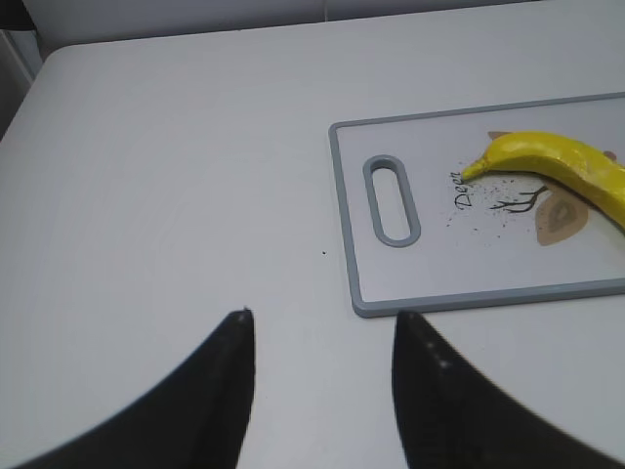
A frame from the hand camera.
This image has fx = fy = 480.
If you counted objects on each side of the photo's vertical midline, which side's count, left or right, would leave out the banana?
left

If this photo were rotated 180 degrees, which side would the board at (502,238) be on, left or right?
left

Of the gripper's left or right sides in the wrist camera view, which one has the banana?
right

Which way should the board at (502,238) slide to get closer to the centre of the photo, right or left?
left

